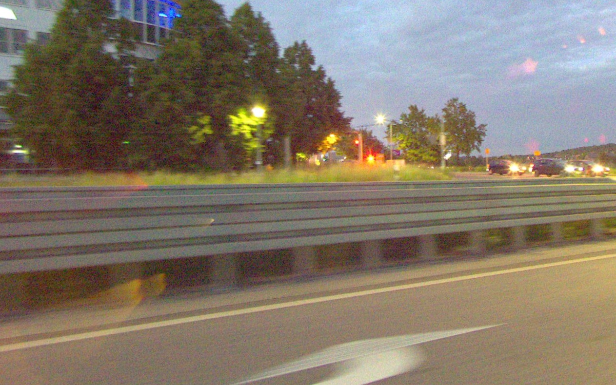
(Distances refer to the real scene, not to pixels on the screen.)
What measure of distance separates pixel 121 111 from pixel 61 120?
10.5 feet

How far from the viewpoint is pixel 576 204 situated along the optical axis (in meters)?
8.03

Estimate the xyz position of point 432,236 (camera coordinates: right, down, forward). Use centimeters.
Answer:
(188, 63, 710)

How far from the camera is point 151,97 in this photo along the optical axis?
90.6 feet

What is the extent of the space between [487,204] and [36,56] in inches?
1110

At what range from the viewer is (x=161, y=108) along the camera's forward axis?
1061 inches

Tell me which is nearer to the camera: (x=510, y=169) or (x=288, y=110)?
(x=288, y=110)

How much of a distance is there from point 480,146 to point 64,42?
2428 inches

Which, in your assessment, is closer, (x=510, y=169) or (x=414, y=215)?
(x=414, y=215)

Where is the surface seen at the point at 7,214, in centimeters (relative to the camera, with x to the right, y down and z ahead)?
(-259, 17, 460)

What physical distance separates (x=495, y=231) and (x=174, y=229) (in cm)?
550

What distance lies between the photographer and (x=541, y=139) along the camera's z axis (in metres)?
61.7

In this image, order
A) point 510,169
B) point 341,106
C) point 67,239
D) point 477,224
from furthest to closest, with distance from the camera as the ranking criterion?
point 341,106 > point 510,169 > point 477,224 > point 67,239

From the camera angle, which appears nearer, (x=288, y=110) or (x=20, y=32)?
(x=288, y=110)

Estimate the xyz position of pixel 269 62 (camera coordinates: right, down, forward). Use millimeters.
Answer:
(-2641, -8729, 33724)

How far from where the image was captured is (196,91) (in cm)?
2839

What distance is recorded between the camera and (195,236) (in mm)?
5247

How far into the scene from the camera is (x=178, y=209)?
5241 millimetres

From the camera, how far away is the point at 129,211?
506 cm

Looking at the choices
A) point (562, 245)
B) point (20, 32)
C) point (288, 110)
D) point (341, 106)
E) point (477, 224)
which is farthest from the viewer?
point (341, 106)

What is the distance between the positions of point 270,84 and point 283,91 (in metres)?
1.09

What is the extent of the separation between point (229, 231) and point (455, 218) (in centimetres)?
332

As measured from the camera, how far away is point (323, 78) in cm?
4746
